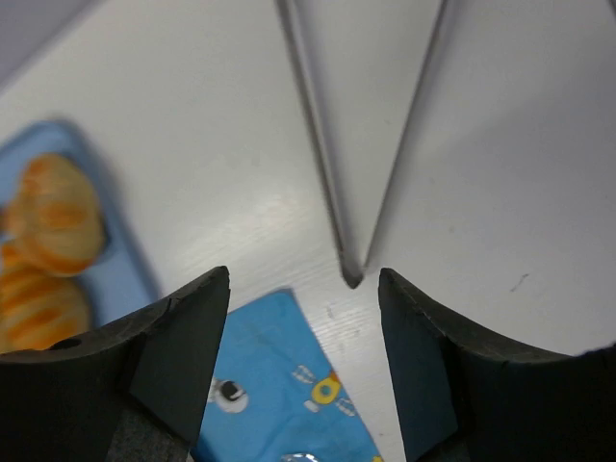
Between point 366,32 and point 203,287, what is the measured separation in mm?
238

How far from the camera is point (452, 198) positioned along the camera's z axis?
0.934 feet

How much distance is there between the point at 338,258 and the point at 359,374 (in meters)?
0.106

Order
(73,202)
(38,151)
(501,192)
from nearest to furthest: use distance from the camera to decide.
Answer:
(501,192)
(73,202)
(38,151)

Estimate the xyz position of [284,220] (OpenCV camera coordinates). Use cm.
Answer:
(-2.6, -0.7, 31.9)

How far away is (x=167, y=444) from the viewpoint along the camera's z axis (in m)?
0.091

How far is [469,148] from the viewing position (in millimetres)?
275

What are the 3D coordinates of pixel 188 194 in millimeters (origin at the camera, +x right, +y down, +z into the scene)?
(-113, -30, 335)

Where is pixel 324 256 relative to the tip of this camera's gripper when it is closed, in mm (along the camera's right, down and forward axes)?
(13, 4, 167)

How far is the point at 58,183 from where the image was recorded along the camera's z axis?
0.314 meters

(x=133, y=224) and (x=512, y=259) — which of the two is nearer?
(x=512, y=259)

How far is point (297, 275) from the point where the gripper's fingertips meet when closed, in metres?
0.178

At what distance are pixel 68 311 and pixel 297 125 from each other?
27.5 centimetres

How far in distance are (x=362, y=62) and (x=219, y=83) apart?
0.384ft

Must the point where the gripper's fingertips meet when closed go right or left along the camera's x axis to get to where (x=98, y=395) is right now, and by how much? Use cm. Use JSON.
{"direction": "left", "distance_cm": 3.1}

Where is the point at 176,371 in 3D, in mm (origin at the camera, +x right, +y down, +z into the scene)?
(-36, 37, 97)

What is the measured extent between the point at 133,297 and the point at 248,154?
185mm

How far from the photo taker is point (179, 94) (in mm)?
320

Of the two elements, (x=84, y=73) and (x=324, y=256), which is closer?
(x=324, y=256)

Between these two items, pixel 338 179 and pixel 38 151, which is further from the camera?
pixel 38 151

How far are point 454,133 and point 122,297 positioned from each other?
1.104 ft

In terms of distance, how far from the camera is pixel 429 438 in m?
0.082

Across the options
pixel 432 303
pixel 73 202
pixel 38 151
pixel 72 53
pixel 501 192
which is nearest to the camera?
pixel 432 303

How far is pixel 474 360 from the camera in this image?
61mm

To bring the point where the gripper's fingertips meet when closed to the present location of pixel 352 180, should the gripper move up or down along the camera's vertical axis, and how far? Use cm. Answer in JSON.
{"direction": "up", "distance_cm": 5.7}

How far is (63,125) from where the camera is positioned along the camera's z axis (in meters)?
0.352

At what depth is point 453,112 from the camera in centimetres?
27.3
